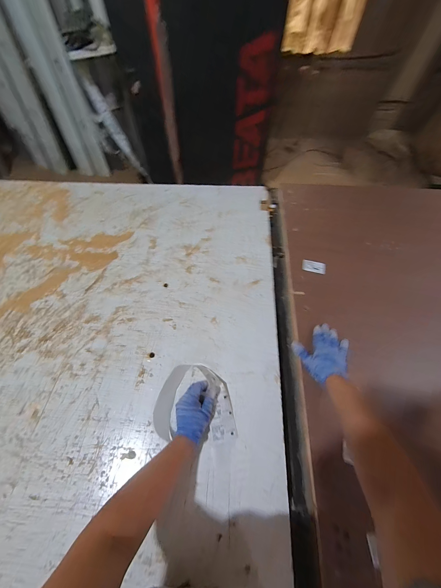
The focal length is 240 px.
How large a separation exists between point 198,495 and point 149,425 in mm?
174

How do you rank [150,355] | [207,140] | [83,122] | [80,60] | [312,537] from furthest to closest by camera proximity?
[83,122] → [207,140] → [80,60] → [150,355] → [312,537]

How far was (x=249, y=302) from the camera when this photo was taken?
701 mm

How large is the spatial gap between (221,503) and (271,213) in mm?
854

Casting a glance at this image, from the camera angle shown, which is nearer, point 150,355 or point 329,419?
point 329,419

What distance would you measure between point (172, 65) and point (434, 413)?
1788mm

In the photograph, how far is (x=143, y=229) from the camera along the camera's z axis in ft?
2.833

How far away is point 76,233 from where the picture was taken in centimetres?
85.8

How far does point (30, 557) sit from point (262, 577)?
0.438 metres

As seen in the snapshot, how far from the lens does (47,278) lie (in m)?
0.762

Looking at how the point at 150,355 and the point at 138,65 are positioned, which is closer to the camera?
the point at 150,355

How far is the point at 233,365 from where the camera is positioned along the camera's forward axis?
0.616 metres

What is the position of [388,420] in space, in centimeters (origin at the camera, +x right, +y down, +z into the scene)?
(41.6, 31.3, 59.1)

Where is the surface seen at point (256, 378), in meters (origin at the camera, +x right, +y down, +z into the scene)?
(0.092, 0.212, 0.601)

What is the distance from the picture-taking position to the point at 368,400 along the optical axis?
64.6cm

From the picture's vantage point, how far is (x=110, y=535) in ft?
1.056

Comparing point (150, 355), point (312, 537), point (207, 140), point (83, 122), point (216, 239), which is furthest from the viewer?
point (83, 122)

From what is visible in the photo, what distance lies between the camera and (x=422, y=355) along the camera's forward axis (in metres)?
0.577

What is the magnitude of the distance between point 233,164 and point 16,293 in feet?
4.948

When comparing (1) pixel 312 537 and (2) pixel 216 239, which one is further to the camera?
(2) pixel 216 239

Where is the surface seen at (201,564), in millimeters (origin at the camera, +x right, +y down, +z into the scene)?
(-36, 501, 443)

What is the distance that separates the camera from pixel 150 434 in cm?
54.7

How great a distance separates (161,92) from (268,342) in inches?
56.91
